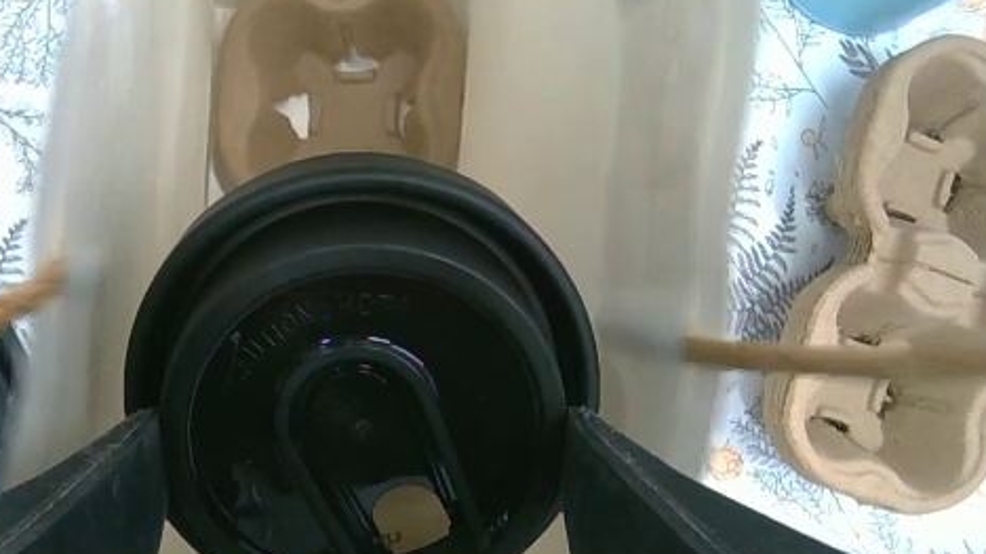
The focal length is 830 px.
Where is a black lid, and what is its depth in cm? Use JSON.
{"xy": [361, 344], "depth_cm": 13.7}
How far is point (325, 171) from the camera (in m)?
0.14
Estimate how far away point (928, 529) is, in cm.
43.1
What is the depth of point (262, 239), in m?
0.14
